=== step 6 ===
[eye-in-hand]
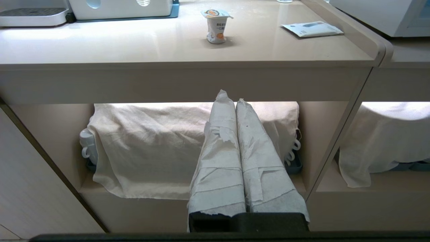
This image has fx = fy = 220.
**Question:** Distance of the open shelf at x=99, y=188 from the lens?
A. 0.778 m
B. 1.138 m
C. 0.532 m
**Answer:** A

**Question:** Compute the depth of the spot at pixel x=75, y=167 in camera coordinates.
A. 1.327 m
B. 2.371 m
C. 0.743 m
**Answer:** C

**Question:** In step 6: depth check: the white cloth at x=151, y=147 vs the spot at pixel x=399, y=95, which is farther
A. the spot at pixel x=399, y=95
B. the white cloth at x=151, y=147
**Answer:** B

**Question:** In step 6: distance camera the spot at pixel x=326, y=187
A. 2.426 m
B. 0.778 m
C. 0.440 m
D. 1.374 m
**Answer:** B

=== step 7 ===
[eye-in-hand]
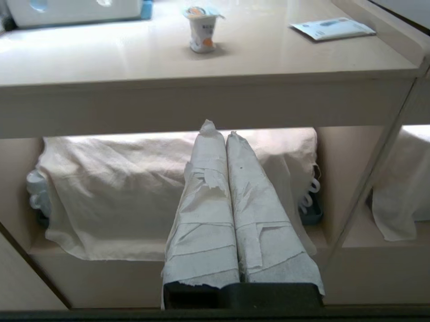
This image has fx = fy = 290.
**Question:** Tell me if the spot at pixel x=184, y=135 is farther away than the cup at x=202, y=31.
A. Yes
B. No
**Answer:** A

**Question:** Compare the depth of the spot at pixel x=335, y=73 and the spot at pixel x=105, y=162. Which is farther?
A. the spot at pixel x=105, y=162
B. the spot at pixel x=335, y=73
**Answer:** A

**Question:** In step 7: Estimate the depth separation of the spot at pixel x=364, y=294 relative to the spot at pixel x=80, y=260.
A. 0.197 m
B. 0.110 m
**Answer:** A

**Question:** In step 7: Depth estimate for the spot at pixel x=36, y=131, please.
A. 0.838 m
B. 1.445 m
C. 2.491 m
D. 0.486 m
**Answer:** D

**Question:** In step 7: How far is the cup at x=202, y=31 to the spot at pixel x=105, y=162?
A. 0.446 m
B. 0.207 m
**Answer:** A

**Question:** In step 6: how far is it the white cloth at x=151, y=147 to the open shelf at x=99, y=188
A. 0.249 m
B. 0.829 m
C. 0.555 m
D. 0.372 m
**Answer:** A

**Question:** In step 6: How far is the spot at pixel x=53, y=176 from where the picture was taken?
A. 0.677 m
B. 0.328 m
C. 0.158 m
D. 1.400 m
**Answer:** A

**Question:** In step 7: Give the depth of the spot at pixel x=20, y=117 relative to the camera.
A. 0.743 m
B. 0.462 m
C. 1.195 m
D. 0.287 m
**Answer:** B

